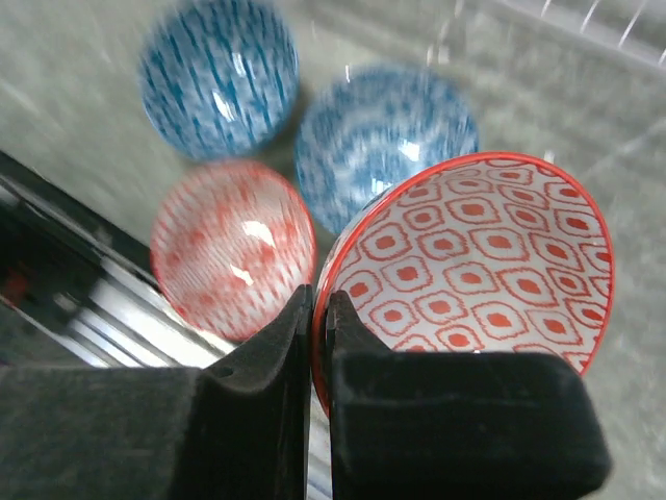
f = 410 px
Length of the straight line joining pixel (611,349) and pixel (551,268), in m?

0.186 m

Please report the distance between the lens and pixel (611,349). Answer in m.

0.297 m

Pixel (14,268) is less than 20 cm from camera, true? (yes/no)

no

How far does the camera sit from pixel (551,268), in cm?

16.6 cm

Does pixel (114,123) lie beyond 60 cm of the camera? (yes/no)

no

